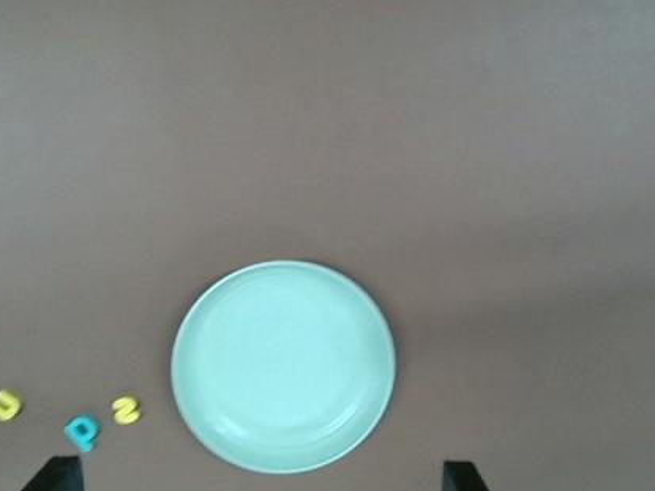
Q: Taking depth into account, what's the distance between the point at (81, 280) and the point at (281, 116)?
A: 0.233 m
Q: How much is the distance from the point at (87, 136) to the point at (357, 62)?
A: 0.245 m
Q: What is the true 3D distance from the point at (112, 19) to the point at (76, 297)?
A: 0.246 m
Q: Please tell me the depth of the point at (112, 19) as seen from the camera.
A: 0.515 m
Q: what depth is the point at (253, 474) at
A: 0.585 m
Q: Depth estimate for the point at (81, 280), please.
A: 0.545 m
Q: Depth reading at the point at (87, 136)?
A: 0.527 m
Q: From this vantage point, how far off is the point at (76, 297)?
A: 0.547 m
